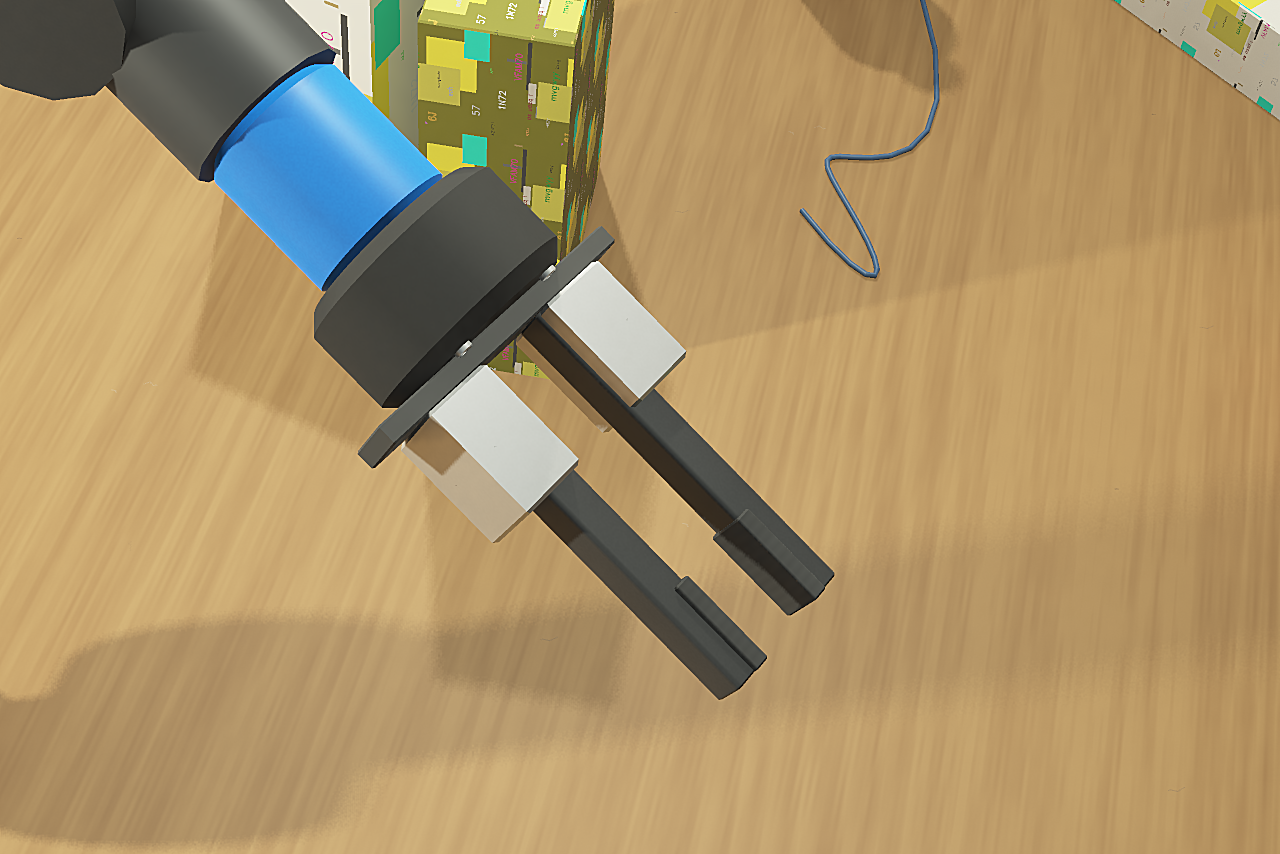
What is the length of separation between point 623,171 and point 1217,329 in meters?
0.321

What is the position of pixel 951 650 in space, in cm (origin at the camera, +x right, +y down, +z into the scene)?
(13.9, 10.0, 89.8)

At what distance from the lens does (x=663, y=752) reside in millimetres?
854

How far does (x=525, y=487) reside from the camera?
49.3cm

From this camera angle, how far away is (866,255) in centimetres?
105.0

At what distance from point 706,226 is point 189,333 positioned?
0.891ft

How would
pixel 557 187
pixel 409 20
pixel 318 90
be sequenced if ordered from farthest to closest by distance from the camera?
1. pixel 409 20
2. pixel 557 187
3. pixel 318 90

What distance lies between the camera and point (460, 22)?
820 millimetres

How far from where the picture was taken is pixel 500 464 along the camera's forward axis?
1.616 feet

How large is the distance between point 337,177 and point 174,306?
20.37 inches

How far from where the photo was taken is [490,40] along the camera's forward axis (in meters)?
0.821

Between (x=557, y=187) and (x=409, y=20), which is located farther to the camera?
(x=409, y=20)

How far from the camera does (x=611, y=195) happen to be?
1063 millimetres

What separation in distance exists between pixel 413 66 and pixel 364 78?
43mm

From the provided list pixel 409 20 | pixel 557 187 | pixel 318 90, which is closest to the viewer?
pixel 318 90

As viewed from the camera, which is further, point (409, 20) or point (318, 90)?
point (409, 20)

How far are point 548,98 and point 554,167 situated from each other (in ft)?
0.127

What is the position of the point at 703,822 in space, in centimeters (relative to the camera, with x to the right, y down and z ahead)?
(2.6, 16.4, 83.4)

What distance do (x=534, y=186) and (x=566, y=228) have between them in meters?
0.047

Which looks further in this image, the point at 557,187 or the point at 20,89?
the point at 557,187

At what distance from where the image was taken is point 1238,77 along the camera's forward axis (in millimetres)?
1153

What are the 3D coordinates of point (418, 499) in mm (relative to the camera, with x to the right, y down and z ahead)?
(-102, 33, 927)

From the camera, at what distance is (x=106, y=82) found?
504 mm
